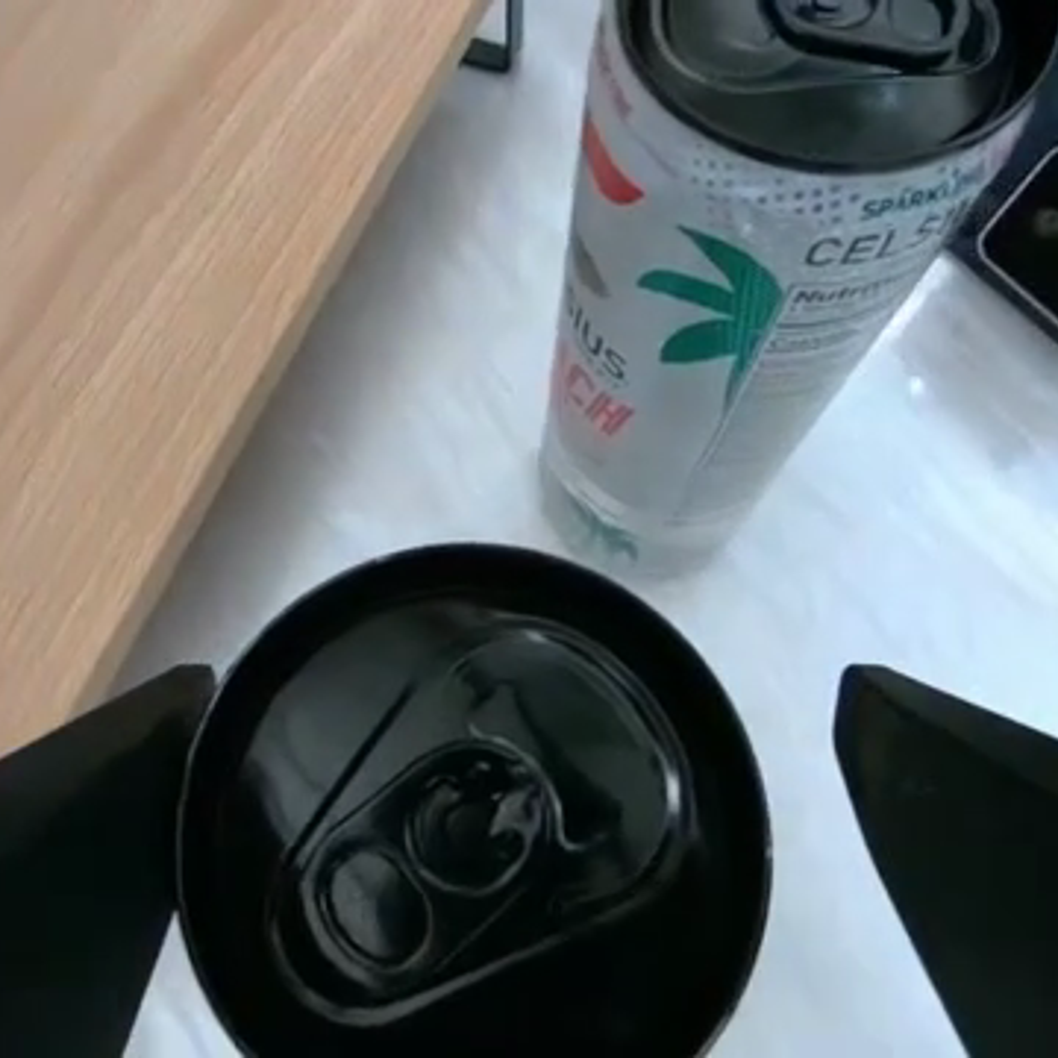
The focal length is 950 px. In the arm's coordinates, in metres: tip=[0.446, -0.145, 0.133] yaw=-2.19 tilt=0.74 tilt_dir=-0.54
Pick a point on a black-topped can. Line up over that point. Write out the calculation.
Black-topped can: pixel (468, 794)
Spot straight below the gripper: (519, 703)
Offset right in the picture ≈ -0.006 m
Offset up in the picture ≈ -0.013 m
Picture right, in the arm's axes = (cos(yaw), sin(yaw)) = (cos(-2.19), sin(-2.19)) = (-0.580, -0.814)
Picture up, in the arm's axes = (-sin(yaw), cos(yaw)) = (0.814, -0.580)
Move = offset right · picture right + offset up · picture up = -0.006 · (-0.580, -0.814) + (-0.013) · (0.814, -0.580) = (-0.007, 0.012) m
New position = tip + move = (0.446, -0.145) + (-0.007, 0.012) = (0.439, -0.133) m
Length of the move = √((-0.007)² + 0.012²) = 0.014 m
Lined up before moving (within 0.02 m)? 0.014 < 0.02, so yes
